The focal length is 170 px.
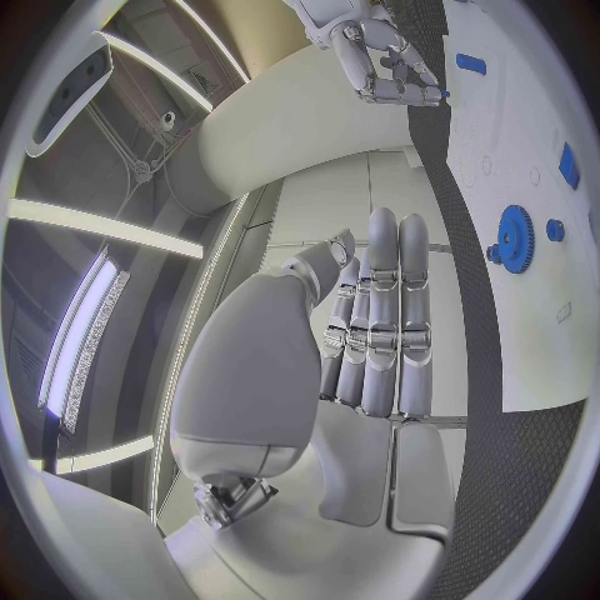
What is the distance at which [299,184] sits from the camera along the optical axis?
6.023 ft

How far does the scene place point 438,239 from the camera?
1.06 metres

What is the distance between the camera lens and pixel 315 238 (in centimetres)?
147.1

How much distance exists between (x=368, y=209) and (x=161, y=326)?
87.47 inches

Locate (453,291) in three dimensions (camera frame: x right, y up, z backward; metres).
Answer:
(1.124, 0.058, -0.986)

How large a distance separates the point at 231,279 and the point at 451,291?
2.13 meters

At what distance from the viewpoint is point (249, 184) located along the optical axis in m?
1.41

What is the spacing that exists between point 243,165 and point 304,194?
0.72 metres

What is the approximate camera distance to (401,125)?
808 millimetres

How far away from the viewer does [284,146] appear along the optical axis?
1108mm

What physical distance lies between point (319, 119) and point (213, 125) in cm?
85.6

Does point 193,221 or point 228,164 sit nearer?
point 228,164

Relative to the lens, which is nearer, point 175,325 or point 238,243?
point 175,325

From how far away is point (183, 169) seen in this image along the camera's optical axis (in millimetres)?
1275

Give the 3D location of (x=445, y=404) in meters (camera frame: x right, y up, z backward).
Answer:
(0.932, -0.540, -0.806)

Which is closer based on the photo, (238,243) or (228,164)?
(228,164)

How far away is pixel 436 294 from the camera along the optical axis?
103.9 cm
